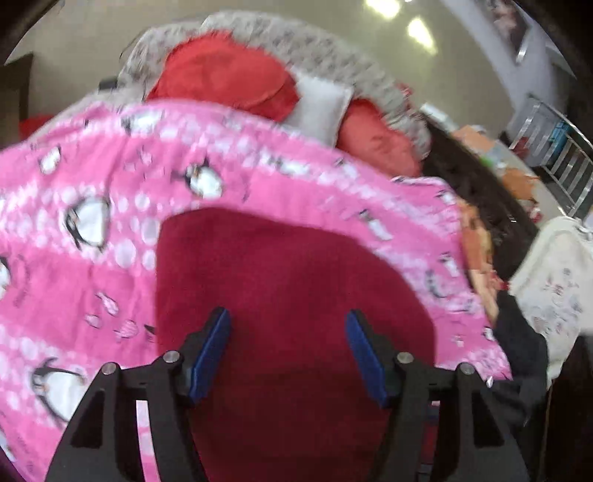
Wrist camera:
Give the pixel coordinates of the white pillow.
(318, 107)
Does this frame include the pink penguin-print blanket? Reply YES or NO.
YES.
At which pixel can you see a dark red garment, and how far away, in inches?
(281, 296), 5.5 in
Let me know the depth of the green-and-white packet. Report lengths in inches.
Not visible.
